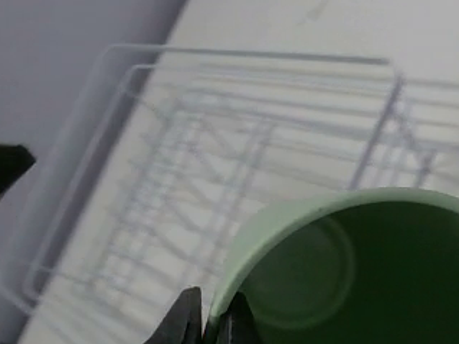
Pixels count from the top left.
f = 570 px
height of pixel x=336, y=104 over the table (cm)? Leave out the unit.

0.0

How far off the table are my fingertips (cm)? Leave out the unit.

31.9

